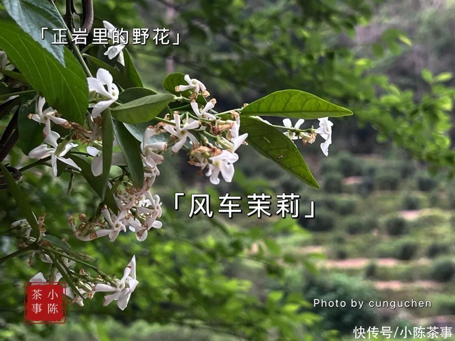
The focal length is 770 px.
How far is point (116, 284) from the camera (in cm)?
47.2
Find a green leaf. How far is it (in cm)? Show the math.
Location: (294, 106)
Endpoints: (243, 108), (351, 112)
Apparent span = sqrt((351 - 243)^2 + (112 - 108)^2) = 108 px
Physical span: about 6.2 cm
Distance = focal length * physical span / apparent span = 770 * 6.2 / 108 = 44.2 cm
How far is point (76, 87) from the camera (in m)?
0.41
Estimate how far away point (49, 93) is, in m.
0.42
